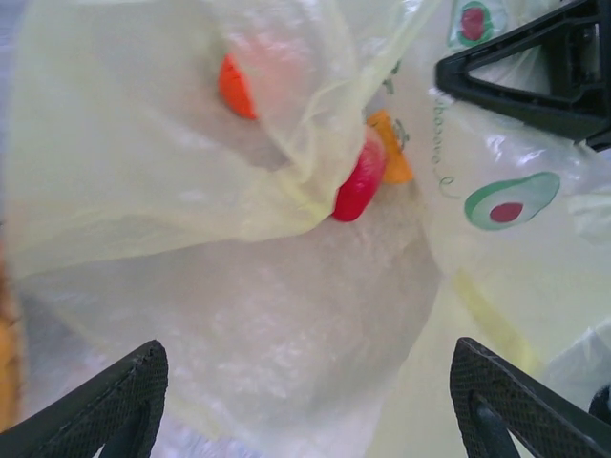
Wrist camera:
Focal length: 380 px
The surface at (46, 16) sits 26.8 centimeters from the camera.
The plastic bag located at (192, 191) sits 26.8 centimeters from the camera.
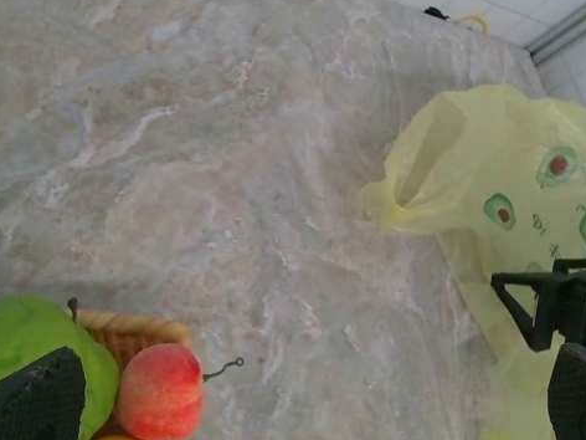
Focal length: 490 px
The green fruit located at (8, 354) sits 18.3 centimeters from the camera.
The small peach located at (159, 390) sits 21.8 centimeters from the camera.
